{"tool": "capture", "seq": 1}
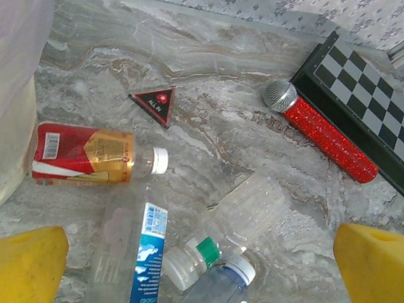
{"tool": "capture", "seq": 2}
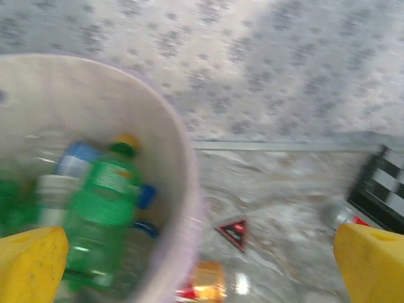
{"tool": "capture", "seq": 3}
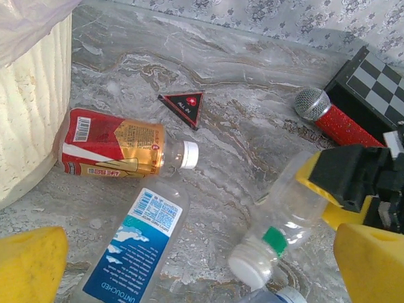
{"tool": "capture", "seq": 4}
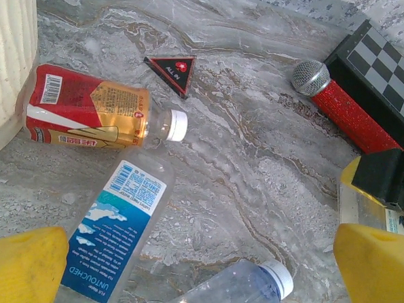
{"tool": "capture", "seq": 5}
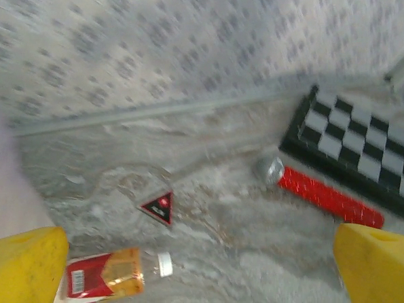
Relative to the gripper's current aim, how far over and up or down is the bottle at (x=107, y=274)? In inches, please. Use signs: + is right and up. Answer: (-4.4, -8.6)
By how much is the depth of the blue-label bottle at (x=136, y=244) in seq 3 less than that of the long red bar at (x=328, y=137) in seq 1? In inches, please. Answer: 8.6
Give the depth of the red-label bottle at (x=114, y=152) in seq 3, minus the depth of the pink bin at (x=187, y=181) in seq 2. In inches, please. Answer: 1.8
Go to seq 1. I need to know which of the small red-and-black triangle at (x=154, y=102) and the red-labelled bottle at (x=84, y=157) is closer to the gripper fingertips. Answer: red-labelled bottle
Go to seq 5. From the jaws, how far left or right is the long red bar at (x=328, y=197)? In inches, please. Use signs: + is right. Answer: 8.8
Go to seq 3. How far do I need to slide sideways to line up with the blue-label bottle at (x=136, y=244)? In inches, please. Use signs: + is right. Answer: -1.9
